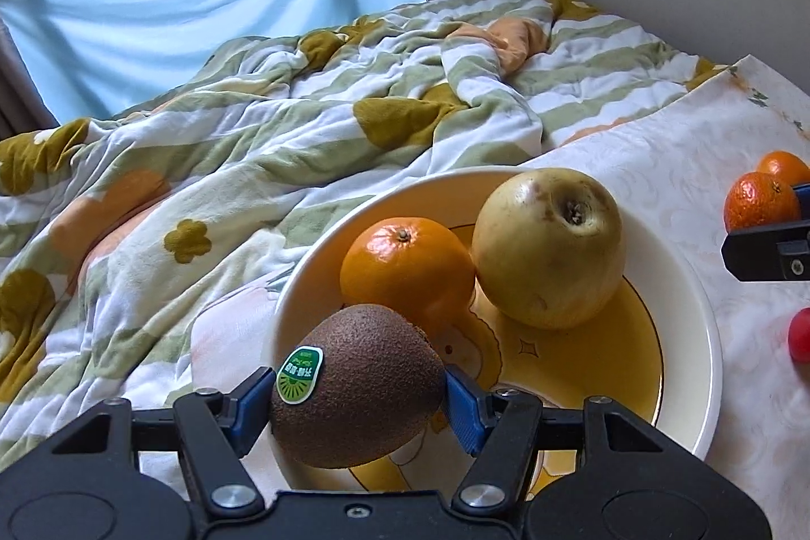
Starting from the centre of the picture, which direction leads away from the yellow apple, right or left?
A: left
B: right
A
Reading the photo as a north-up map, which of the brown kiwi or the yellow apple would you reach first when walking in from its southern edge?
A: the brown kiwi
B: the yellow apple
A
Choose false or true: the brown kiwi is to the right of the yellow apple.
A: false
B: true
A
